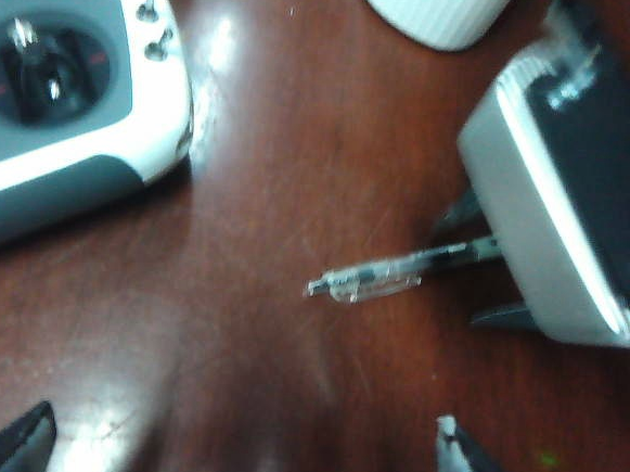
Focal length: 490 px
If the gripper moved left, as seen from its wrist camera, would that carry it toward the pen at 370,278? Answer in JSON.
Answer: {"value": "no"}
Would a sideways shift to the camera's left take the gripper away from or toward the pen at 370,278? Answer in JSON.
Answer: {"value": "away from"}
